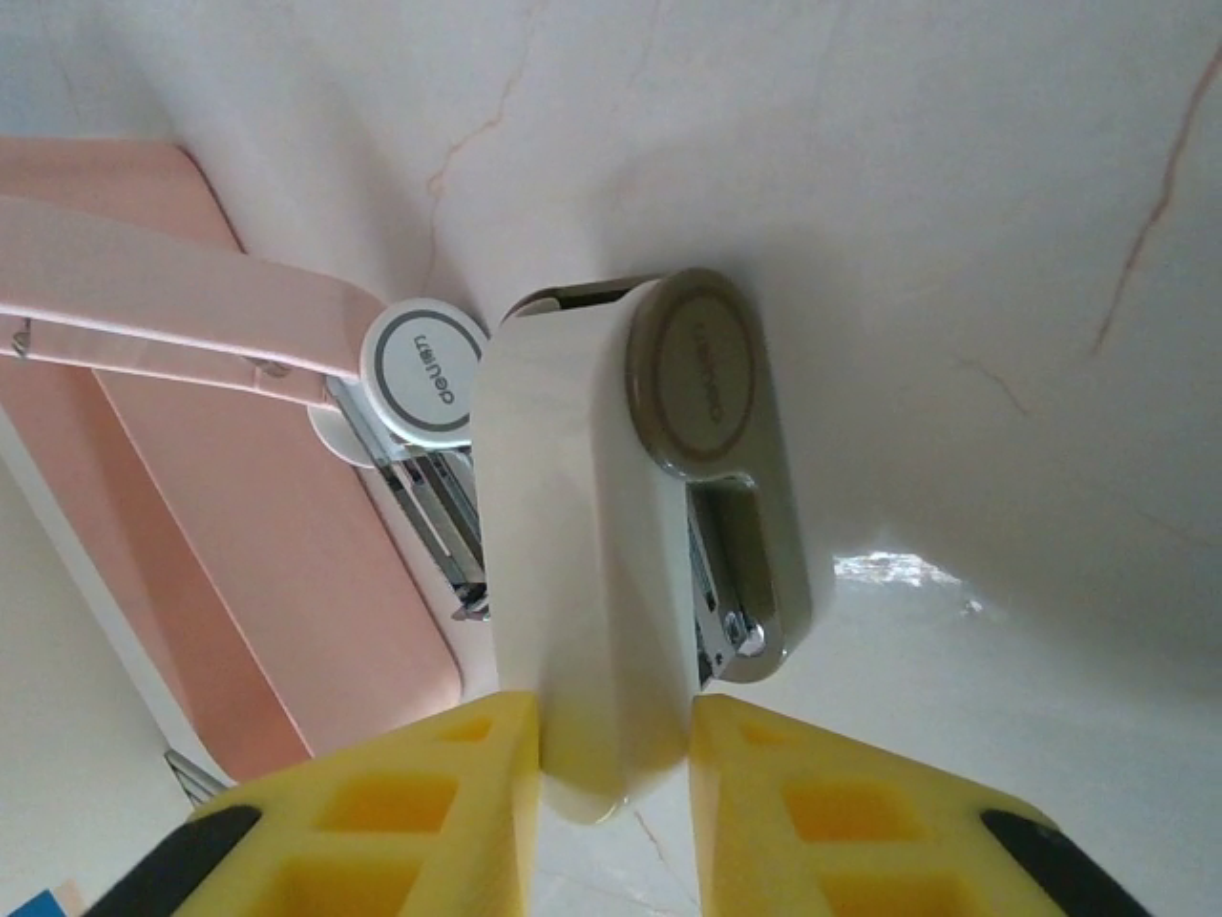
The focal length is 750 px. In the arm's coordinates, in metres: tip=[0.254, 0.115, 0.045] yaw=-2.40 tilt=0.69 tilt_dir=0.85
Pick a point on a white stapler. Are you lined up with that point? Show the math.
White stapler: pixel (573, 537)
Spot straight below the gripper: (617, 726)
Offset right in the image ≈ -0.008 m
Offset up in the image ≈ 0.026 m
Image right, in the arm's axes = (cos(yaw), sin(yaw)) = (cos(-2.40), sin(-2.40)) = (-0.737, -0.675)
Image up, in the arm's axes = (-sin(yaw), cos(yaw)) = (0.675, -0.737)
Move = offset right * image right + offset up * image up = -0.008 * (-0.737, -0.675) + 0.026 * (0.675, -0.737) = (0.023, -0.014) m
Goal = tip + move = (0.254, 0.115) + (0.023, -0.014) = (0.277, 0.101) m
Distance to move = sqrt(0.023^2 + (-0.014)^2) = 0.027 m
Lined up (within 0.02 m)? 0.027 >= 0.02, so no
